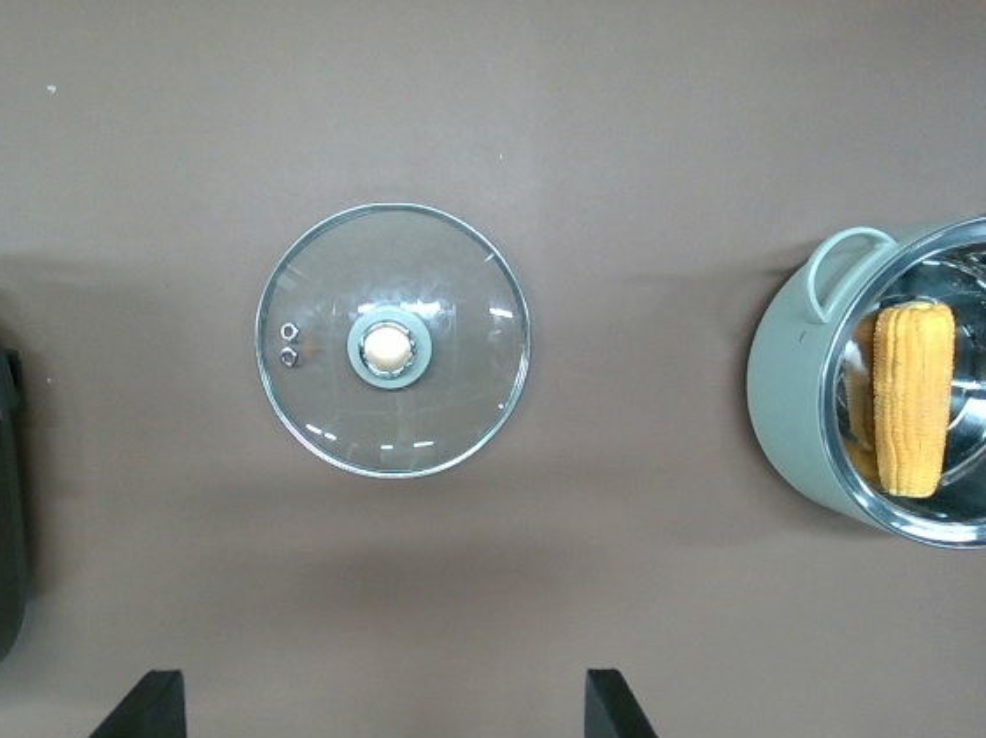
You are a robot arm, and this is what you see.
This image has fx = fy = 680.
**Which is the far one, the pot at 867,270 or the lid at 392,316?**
lid

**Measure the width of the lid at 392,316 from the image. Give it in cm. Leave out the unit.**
23.8

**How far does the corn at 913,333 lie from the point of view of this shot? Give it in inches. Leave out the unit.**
19.2

